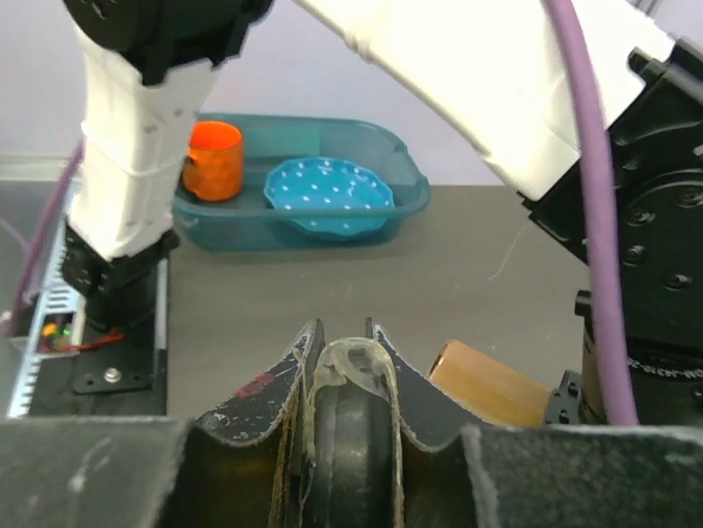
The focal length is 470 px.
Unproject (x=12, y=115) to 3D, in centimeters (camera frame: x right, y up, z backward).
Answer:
(-45.9, 20.1, -63.0)

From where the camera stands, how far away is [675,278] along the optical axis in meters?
0.139

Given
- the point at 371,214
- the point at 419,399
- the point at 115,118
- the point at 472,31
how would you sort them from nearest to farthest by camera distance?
the point at 419,399, the point at 472,31, the point at 115,118, the point at 371,214

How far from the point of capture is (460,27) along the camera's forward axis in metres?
0.149

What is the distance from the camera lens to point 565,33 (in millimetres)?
124

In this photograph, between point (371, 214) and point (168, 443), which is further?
point (371, 214)

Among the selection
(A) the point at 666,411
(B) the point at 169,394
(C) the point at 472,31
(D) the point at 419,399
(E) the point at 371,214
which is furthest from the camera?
(E) the point at 371,214

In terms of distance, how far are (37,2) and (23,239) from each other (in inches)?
11.06

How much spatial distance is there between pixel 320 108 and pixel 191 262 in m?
0.327

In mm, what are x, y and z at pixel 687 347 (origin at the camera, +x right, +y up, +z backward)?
(114, -28, -154)

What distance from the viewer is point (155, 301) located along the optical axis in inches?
20.17

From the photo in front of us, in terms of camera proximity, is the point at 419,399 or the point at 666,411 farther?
the point at 666,411

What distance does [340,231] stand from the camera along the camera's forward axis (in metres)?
0.637

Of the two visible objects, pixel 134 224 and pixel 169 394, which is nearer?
pixel 134 224

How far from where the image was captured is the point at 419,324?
1.891 feet

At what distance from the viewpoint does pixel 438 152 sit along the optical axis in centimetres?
84.6

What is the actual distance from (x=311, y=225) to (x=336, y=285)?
87 mm

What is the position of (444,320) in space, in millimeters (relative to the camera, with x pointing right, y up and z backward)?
(119, -72, -591)

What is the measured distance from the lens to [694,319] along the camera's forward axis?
0.142m

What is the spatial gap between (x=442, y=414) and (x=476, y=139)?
0.108m

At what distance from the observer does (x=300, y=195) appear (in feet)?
2.356

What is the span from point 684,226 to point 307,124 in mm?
664
